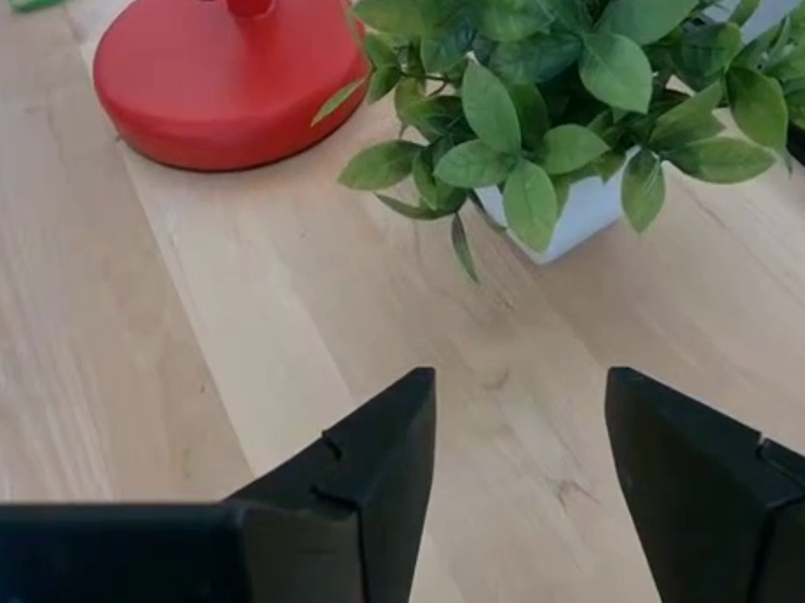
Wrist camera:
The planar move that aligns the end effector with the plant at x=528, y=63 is 1 centimetre to the right and 6 centimetres up.
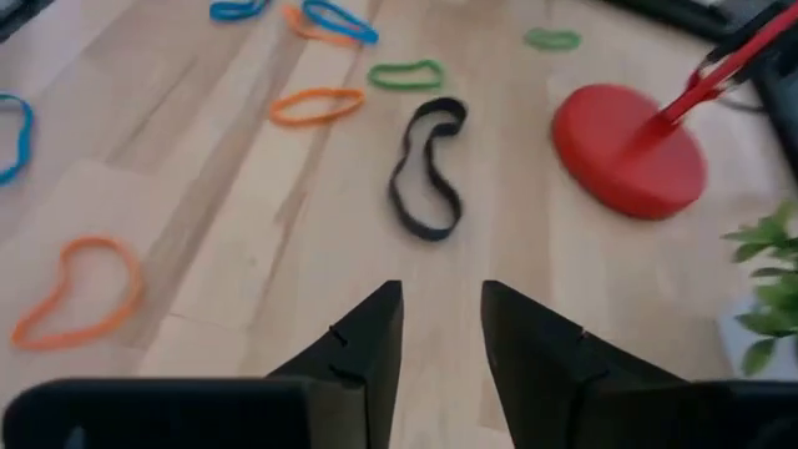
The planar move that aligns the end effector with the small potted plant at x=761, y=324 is 20 centimetres to the right and 8 centimetres down.
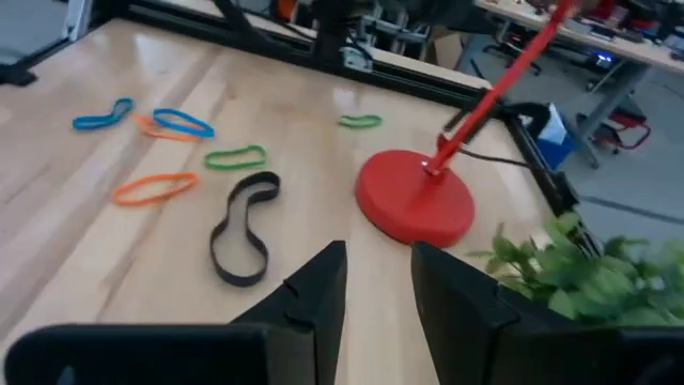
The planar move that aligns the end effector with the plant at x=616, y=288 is 15 centimetres to the right and 7 centimetres down.
